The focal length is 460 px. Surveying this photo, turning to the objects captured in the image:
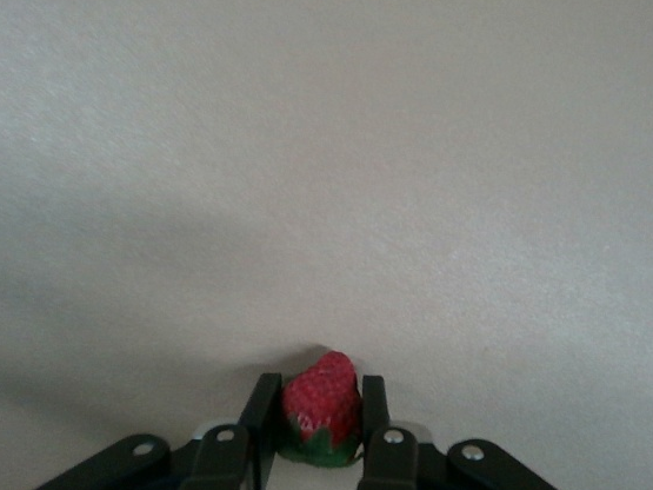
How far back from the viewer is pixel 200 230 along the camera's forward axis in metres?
0.165

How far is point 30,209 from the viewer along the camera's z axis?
0.161m

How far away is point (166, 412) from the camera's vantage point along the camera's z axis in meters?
0.162

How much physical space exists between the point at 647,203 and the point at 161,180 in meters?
0.189

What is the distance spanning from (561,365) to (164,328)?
0.151 meters

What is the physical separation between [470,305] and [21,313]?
15.9cm

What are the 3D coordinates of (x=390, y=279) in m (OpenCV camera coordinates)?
(0.024, 0.013, 0.169)

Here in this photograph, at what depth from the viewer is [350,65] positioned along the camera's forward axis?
17.0 cm

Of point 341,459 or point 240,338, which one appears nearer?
point 341,459

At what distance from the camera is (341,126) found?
0.555 ft

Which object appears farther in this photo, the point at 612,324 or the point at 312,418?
the point at 612,324

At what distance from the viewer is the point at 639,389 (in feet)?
0.575

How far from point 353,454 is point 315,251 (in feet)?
0.226

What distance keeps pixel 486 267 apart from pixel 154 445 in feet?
0.412

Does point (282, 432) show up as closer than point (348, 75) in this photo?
Yes

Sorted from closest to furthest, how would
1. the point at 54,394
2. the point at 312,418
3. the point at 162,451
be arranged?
1. the point at 162,451
2. the point at 312,418
3. the point at 54,394

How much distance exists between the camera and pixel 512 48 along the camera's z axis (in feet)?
0.574

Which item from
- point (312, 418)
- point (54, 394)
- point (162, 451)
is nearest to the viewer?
point (162, 451)

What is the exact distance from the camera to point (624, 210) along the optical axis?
0.580ft

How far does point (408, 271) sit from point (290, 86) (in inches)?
3.19

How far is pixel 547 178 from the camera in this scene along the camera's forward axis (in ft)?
0.573

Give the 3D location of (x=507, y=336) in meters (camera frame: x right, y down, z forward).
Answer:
(0.070, 0.035, 0.172)

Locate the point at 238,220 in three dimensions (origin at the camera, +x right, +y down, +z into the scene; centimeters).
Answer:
(-3.1, -0.9, 16.6)
